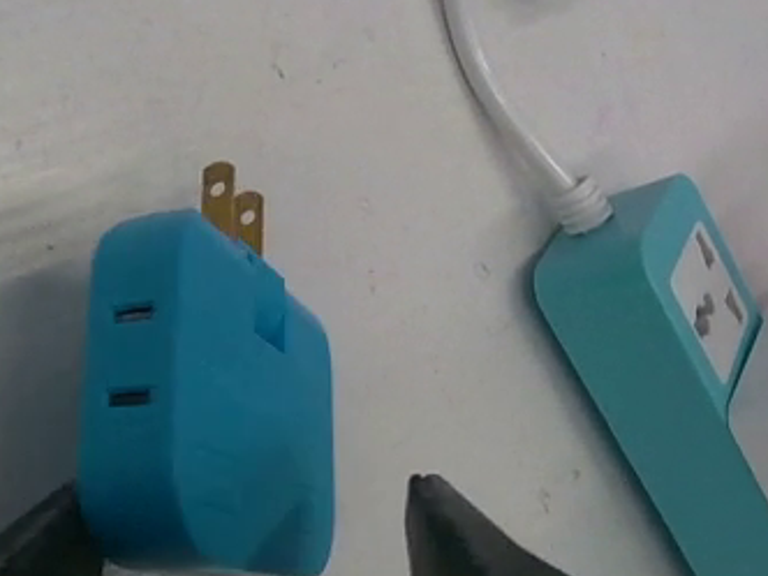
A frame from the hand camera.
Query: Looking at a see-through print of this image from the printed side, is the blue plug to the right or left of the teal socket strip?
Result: left
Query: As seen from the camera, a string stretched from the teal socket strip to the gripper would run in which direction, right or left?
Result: left
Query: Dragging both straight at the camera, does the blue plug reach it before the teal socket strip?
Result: yes
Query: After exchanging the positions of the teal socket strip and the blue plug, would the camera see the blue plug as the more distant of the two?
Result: yes
